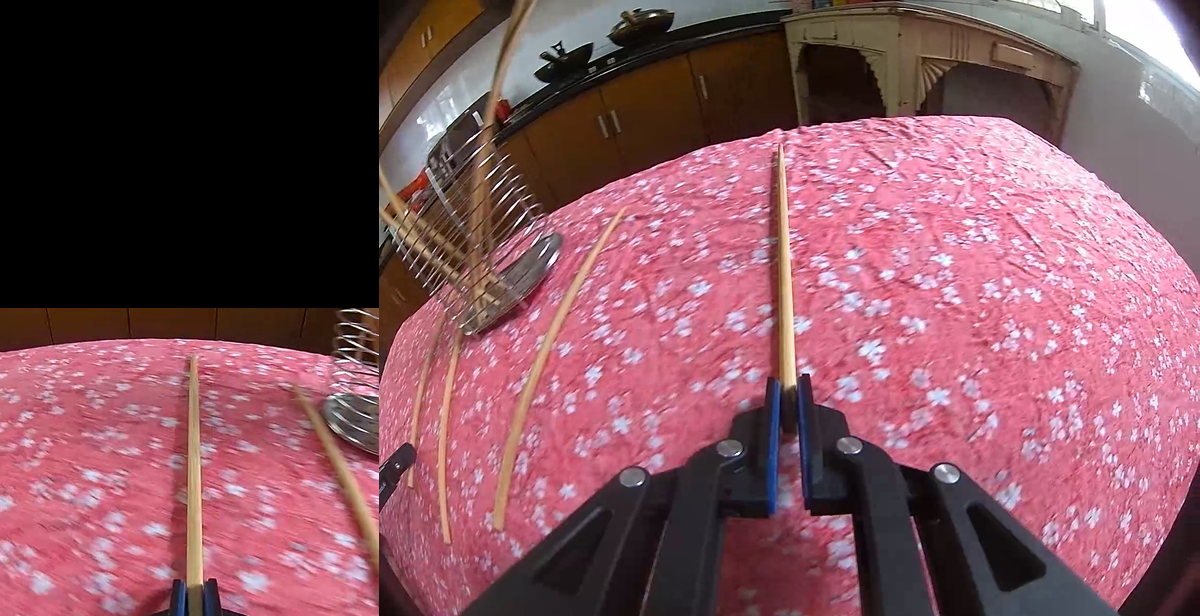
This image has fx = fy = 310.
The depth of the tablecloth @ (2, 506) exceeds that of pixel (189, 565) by 0.026 m.
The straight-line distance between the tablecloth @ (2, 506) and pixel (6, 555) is 0.034 m.
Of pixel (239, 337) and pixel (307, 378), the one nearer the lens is pixel (307, 378).
